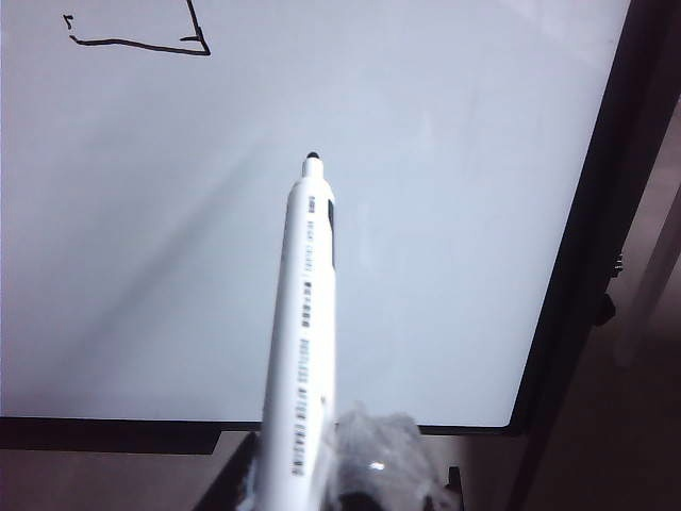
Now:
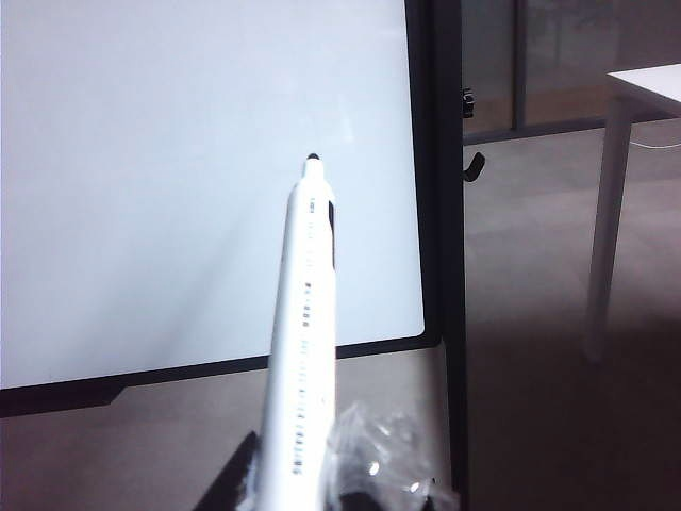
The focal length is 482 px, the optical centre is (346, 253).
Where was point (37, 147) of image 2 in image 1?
[183, 254]
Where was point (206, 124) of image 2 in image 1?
[349, 252]
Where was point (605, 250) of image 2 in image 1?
[662, 269]
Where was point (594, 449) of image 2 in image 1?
[608, 453]
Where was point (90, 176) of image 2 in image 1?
[229, 279]
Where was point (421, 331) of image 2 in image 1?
[507, 422]
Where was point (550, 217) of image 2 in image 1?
hidden
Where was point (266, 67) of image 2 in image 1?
[421, 216]
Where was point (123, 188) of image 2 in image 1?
[257, 291]
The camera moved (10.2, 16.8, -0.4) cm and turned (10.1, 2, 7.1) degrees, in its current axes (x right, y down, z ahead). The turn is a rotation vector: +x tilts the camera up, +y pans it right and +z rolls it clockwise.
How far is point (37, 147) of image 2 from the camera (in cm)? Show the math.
In image 1: (183, 254)
Lens distortion: small
Corrected for the turn = (183, 254) rotated by (-10.1, -2, -7.1) degrees = (167, 362)
Shift in y = 362 - 147 = 215 px
Pixels from centre = 362 - 253 = 109 px
Depth = (focal length * move down - pixels from centre * move ahead) / shift = (482 * 16.8 - 109 * (-0.4)) / 215 = (8097.6 - (-43.6)) / 215 = 8141.2 / 215 = 37.9 cm
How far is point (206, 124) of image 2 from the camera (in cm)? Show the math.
In image 1: (349, 252)
Lens distortion: small
Corrected for the turn = (349, 252) rotated by (-10.1, -2, -7.1) degrees = (337, 338)
Shift in y = 338 - 124 = 214 px
Pixels from centre = 338 - 253 = 85 px
Depth = (focal length * move down - pixels from centre * move ahead) / shift = (482 * 16.8 - 85 * (-0.4)) / 214 = (8097.6 - (-34)) / 214 = 8131.6 / 214 = 38.0 cm
